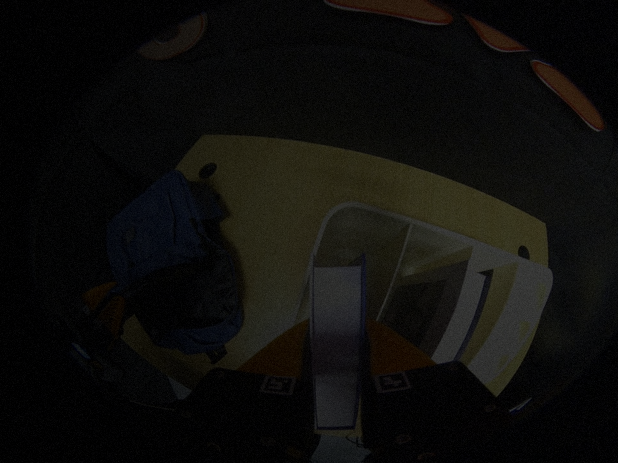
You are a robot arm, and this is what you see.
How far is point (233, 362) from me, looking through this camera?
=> Approx. 12.5 in
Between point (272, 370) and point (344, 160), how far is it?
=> Approx. 17.3 in
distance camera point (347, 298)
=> Approx. 4.7 in
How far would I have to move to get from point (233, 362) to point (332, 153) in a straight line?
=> Approx. 21.9 in
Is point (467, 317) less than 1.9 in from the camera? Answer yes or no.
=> No
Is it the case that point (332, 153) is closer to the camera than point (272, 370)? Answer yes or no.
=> No
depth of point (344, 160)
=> Approx. 16.7 in
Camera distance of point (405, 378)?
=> Approx. 2.2 in
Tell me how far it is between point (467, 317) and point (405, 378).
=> Approx. 3.8 in
